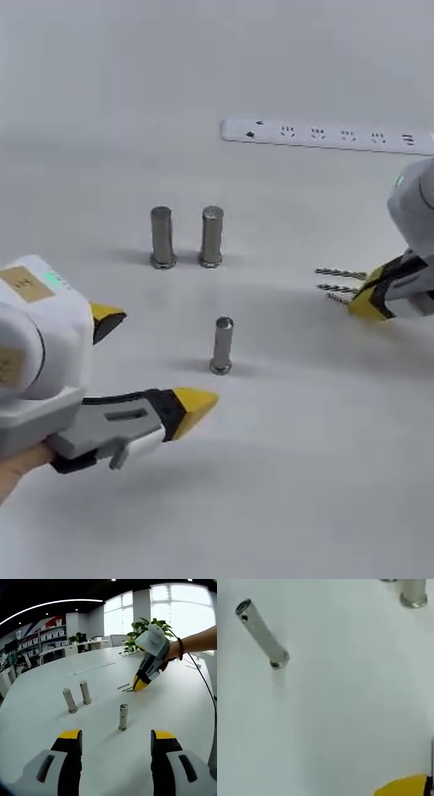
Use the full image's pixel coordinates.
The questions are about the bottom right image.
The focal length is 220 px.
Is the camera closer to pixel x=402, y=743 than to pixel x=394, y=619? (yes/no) Yes
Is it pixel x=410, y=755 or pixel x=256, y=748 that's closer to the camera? pixel x=410, y=755
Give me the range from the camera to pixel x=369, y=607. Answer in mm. 188
